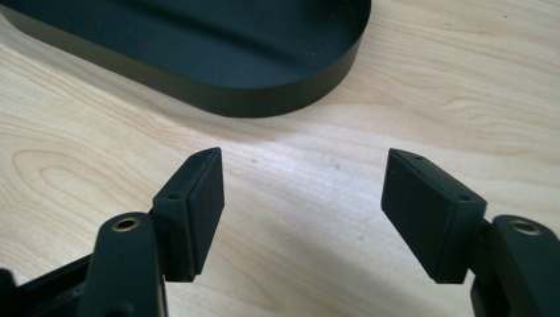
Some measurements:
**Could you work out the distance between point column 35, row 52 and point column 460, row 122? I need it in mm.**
The Euclidean distance from point column 35, row 52 to point column 460, row 122 measures 290 mm.

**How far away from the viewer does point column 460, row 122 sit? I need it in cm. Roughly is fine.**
The depth of point column 460, row 122 is 18 cm.

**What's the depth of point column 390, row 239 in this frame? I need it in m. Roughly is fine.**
The depth of point column 390, row 239 is 0.15 m.

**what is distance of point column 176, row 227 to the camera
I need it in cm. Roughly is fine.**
Seen from the camera, point column 176, row 227 lies at a depth of 7 cm.

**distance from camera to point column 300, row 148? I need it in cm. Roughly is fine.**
Point column 300, row 148 is at a depth of 17 cm.

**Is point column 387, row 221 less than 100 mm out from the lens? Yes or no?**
No.

